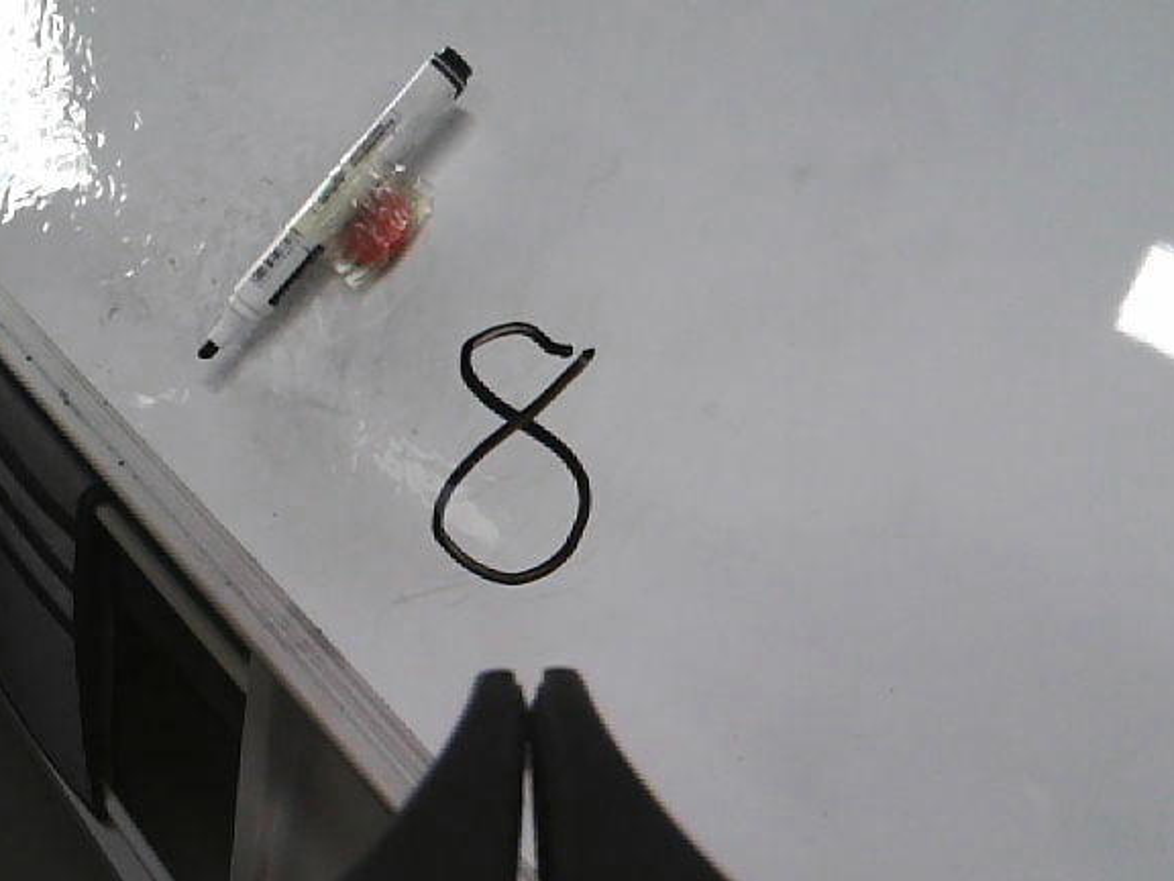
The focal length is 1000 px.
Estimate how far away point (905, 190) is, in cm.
28.3
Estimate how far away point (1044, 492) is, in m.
0.247
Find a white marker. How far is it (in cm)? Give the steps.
Pixel: (418, 107)
Edge pixels: (203, 357), (460, 57)
Size in pixels = √((460 - 203)² + (357 - 57)²) = 395 px
Actual size ≈ 14.3 cm
Depth = focal length × actual size / size in pixels = 1000 × 14.3 / 395 = 36.2 cm
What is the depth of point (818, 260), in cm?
28.8
